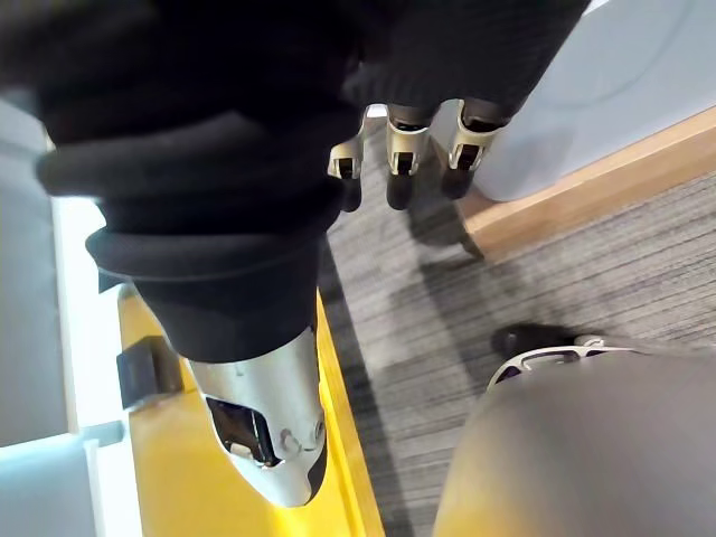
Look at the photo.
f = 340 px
What's the camera's distance to pixel x=29, y=435? No need to be exact. Tell me briefly.
Somewhere near 799 mm.

What's the camera's distance to pixel x=671, y=113? No need to be exact. Tell me briefly.
Somewhere near 306 mm.

What's the camera's distance to pixel x=95, y=463? No need to be exact. Tell me briefly.
Somewhere near 883 mm.

What's the camera's distance to pixel x=392, y=20? No need to be exact. Tell me briefly.
Somewhere near 56 mm.

